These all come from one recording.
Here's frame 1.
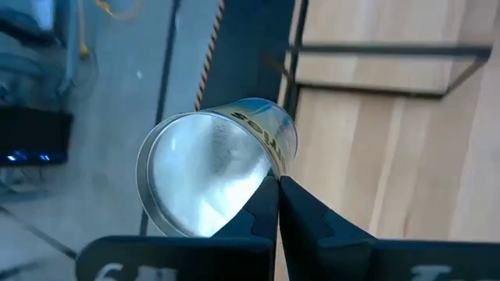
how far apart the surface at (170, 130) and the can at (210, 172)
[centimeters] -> Around 2.9 cm
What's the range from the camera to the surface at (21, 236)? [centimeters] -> Around 263.1 cm
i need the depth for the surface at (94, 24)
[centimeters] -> Around 222.3 cm
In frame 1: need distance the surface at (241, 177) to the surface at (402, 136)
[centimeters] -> Around 32.8 cm
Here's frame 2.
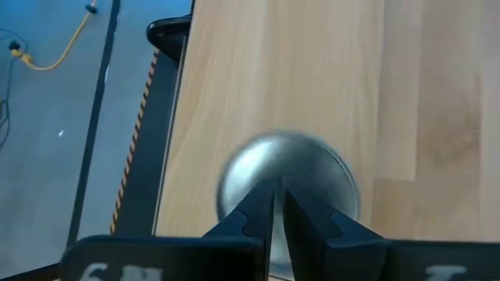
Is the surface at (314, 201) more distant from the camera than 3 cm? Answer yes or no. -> Yes
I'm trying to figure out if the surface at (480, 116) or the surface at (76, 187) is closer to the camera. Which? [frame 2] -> The surface at (480, 116)
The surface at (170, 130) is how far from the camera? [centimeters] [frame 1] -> Around 12.2 cm
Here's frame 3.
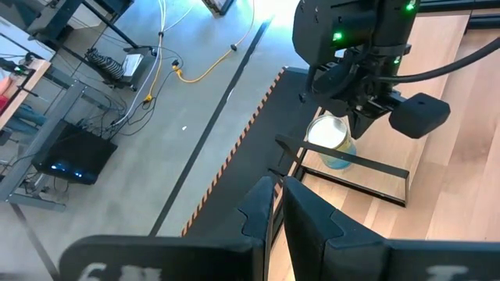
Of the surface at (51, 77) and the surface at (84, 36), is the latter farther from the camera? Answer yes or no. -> Yes
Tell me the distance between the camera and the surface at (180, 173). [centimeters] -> Around 200.9 cm
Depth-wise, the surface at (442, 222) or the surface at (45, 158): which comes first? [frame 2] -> The surface at (442, 222)
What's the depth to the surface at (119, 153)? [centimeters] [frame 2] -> Around 147.2 cm
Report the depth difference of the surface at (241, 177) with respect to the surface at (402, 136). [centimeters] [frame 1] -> Around -23.8 cm
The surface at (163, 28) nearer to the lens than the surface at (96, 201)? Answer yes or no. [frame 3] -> No
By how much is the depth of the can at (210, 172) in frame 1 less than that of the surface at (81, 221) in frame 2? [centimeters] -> 135.4 cm
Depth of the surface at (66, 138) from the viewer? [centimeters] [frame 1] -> Around 231.3 cm
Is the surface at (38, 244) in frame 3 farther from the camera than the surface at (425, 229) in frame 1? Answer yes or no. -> Yes
